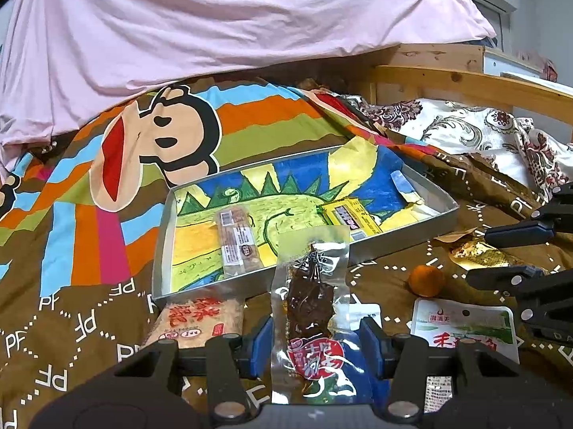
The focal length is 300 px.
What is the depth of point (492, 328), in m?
0.21
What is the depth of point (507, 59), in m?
0.49
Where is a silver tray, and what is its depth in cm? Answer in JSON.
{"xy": [444, 217], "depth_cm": 30.9}
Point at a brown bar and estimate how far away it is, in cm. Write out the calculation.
Pixel: (237, 241)
Opposite edges: (220, 245), (253, 235)
Size in the image = sqrt((253 - 220)^2 + (245 - 235)^2) = 34 px
Real size: about 3.7 cm
Distance = focal length * real size / size in the image = 300 * 3.7 / 34 = 32.6 cm
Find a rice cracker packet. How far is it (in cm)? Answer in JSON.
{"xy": [199, 322], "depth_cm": 21.3}
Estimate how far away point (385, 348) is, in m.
0.10
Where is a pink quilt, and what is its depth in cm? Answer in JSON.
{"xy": [235, 28], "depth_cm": 55.8}
